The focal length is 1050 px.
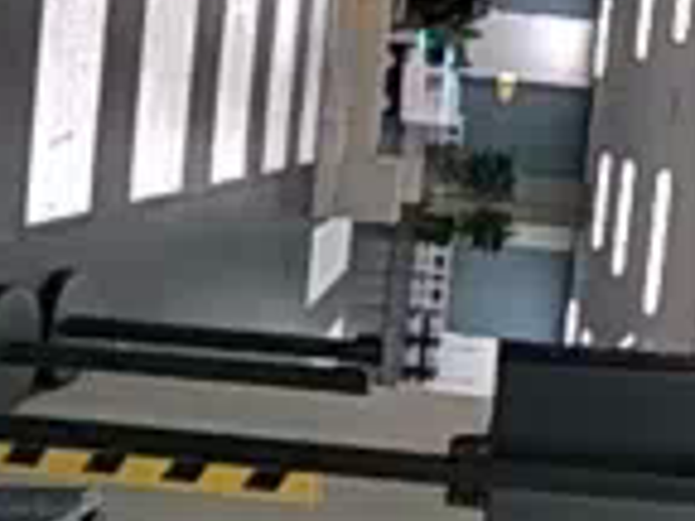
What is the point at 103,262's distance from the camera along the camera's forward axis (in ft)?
10.049

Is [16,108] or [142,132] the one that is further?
[142,132]

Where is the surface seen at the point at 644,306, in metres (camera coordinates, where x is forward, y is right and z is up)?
(8.216, 2.387, -0.371)

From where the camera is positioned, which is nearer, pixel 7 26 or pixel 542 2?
pixel 7 26

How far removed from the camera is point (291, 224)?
572.5cm

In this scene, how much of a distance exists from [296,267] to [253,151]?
4.725 ft

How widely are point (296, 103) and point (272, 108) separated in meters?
0.575

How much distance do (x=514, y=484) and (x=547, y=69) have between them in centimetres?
954.0

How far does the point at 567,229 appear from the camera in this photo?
10.921 meters

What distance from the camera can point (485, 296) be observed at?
36.542 ft

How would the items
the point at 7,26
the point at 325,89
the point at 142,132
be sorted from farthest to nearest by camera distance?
the point at 325,89, the point at 142,132, the point at 7,26

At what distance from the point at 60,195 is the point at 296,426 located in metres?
0.830

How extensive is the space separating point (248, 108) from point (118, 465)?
7.644 feet

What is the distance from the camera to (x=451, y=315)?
36.983 ft

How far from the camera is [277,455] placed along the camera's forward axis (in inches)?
66.03

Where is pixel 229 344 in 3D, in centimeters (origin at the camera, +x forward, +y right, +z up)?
(270.0, -28.4, -20.6)

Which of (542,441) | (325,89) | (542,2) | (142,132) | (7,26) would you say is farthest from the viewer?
(542,2)

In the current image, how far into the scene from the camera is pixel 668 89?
8166 mm

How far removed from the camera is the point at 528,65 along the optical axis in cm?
1068.6

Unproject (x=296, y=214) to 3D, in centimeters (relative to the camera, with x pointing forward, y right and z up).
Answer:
(580.1, -25.8, 25.8)

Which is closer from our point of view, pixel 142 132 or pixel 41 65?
pixel 41 65

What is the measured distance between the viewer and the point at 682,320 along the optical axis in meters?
6.968

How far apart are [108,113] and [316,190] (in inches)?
131.59
